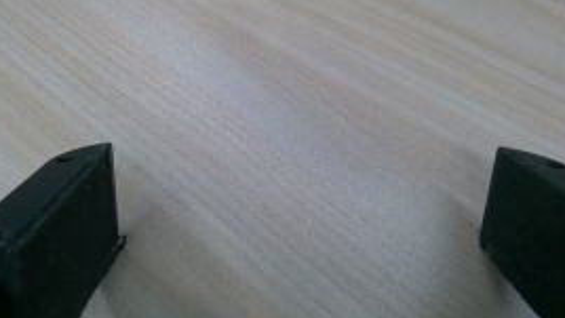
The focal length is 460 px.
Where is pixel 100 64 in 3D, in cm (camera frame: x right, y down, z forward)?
(-5.0, -2.6, 12.2)

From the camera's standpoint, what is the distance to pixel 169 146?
0.367ft

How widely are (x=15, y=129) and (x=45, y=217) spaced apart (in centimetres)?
6.3

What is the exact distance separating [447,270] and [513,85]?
0.055 metres

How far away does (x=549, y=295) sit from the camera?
0.245 feet

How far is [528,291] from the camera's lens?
0.260 feet

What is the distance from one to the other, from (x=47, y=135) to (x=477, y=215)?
0.105 metres

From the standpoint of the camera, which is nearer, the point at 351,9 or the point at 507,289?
the point at 507,289

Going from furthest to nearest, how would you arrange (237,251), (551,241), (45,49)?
(45,49) > (237,251) > (551,241)

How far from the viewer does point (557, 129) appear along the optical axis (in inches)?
4.71

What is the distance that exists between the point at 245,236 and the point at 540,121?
0.265 ft

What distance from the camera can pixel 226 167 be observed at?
0.110 metres

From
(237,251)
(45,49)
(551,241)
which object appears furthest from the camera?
(45,49)

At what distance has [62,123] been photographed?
113 millimetres

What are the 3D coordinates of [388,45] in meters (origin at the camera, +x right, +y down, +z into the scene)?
(0.030, -0.032, 0.129)

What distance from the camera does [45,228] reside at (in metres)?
0.062

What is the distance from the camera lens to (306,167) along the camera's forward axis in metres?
0.111

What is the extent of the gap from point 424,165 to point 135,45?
8.3cm

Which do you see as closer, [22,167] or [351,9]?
[22,167]

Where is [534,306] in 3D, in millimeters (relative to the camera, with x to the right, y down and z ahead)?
(41, 24, 78)

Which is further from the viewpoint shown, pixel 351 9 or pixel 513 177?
pixel 351 9

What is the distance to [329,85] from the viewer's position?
4.80 inches

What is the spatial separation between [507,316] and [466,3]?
88 mm
